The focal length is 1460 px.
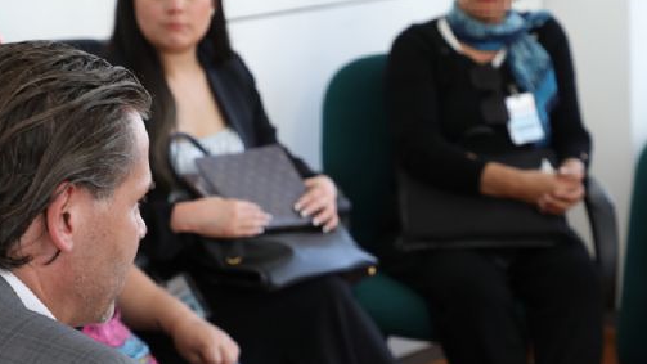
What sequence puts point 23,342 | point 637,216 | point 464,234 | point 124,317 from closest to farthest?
1. point 23,342
2. point 124,317
3. point 464,234
4. point 637,216

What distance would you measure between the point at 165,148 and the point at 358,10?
1414mm

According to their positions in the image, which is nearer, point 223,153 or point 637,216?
point 223,153

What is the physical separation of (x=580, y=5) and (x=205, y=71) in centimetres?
192

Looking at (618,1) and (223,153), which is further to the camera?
(618,1)

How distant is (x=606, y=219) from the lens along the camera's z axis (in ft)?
12.6

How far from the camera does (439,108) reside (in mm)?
4026

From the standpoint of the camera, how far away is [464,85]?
13.2 ft

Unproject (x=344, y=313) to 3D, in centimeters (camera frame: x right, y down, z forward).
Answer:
(5, 29, 329)

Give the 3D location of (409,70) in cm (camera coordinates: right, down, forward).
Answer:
(23, -30, 399)

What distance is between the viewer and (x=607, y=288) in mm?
3816

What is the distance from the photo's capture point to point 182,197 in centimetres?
329

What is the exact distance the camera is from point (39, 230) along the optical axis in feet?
5.35

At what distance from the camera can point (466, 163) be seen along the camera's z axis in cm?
385

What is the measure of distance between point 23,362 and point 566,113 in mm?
2803

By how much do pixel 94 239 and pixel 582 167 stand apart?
2431 millimetres

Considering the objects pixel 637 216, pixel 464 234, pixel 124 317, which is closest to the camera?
pixel 124 317

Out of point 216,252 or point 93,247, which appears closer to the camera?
point 93,247

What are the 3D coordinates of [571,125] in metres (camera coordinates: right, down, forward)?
(0.69, -0.16, 4.07)

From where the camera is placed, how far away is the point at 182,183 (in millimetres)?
3318

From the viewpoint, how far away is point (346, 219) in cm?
356

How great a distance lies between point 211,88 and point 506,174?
84 cm

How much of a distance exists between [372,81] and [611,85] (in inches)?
46.2
